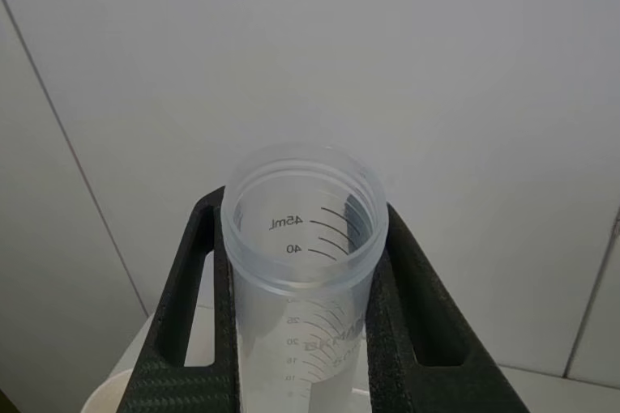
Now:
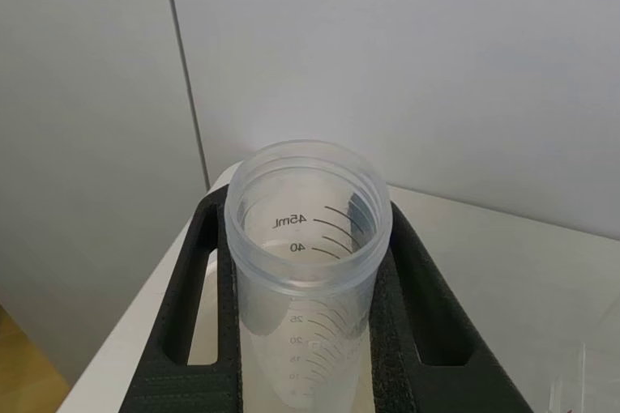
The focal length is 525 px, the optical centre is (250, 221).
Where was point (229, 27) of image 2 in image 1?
[140, 237]
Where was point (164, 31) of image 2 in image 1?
[107, 239]
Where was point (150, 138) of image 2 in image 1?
[111, 293]
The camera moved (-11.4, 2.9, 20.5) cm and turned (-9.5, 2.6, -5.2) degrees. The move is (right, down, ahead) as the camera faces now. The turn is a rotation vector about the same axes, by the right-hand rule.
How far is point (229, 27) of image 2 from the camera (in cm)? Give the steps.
Same point in image 1: (140, 237)
Lens distortion: small
With the camera's turn undone = (140, 237) rotated by (9.5, -2.6, 5.2) degrees = (117, 138)
Shift in x = 117 - 229 = -112 px
Pixels from centre = 117 - 250 = -133 px
Depth = (focal length * move right - pixels from centre * move ahead) / shift = (525 * (-11.4) - (-133) * 20.5) / (-112) = (-5985 - (-2726.5)) / (-112) = -3258.5 / (-112) = 29.1 cm
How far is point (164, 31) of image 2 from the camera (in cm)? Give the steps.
Same point in image 1: (107, 239)
Lens distortion: small
With the camera's turn undone = (107, 239) rotated by (9.5, -2.6, 5.2) degrees = (82, 137)
Shift in y = 137 - 31 = 106 px
Pixels from centre = 137 - 221 = -84 px
Depth = (focal length * move down - pixels from centre * move ahead) / shift = (525 * 2.9 - (-84) * 20.5) / 106 = (1522.5 - (-1722)) / 106 = 3244.5 / 106 = 30.6 cm
